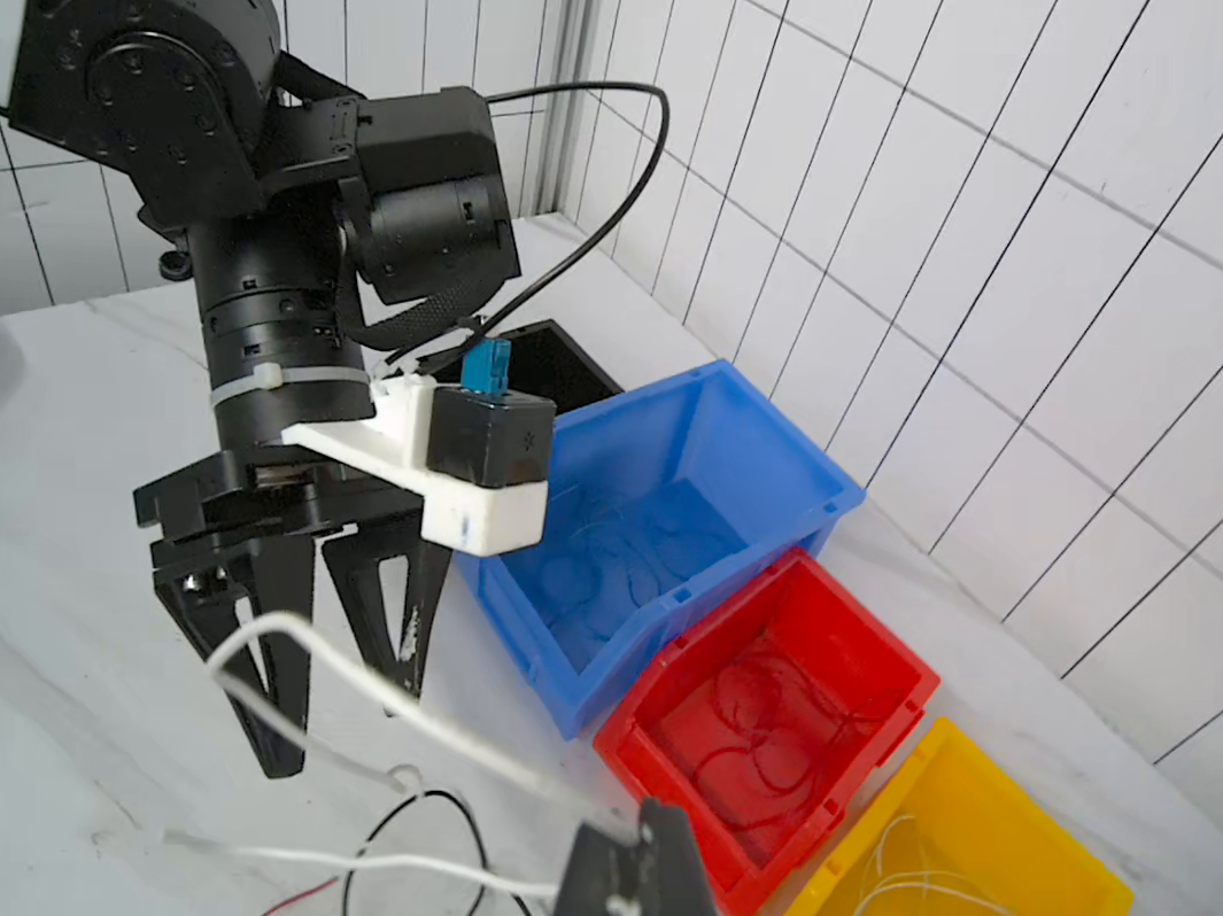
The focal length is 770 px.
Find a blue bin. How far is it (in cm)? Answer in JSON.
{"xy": [689, 486], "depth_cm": 65.7}
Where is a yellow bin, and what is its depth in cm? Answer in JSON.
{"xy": [980, 911], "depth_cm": 45.6}
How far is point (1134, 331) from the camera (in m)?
0.53
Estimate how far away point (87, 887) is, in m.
0.38
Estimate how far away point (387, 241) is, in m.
0.27
